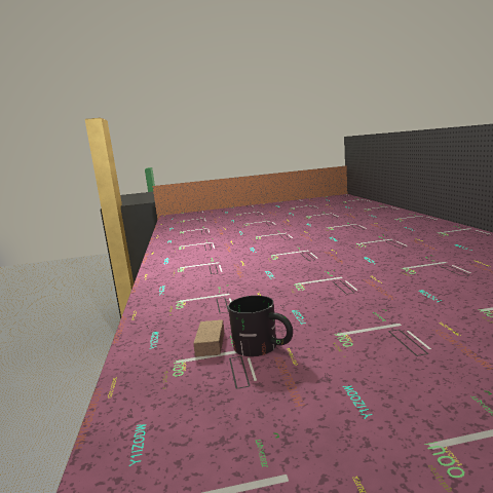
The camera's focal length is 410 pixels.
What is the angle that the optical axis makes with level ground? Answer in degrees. 14
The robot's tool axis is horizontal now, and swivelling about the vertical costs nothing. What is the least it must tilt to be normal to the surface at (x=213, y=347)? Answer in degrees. 1
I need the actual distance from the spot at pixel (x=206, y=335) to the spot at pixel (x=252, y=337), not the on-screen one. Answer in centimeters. 8.1
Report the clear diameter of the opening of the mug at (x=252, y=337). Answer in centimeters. 6.7
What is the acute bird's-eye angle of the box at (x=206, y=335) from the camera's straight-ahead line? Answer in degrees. 3
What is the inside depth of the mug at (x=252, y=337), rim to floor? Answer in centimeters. 6.8
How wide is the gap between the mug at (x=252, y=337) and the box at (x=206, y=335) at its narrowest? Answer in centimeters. 1.8
